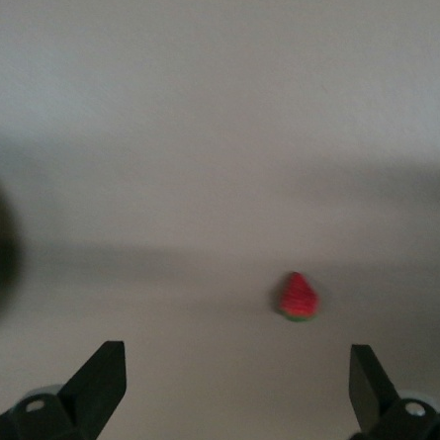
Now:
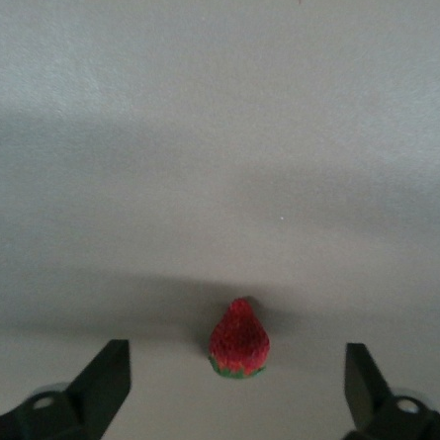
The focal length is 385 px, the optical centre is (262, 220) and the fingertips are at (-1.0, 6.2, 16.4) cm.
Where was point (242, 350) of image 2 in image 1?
[301, 302]
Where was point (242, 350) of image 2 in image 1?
[301, 302]
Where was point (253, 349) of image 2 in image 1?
[308, 302]
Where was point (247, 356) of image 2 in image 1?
[305, 306]
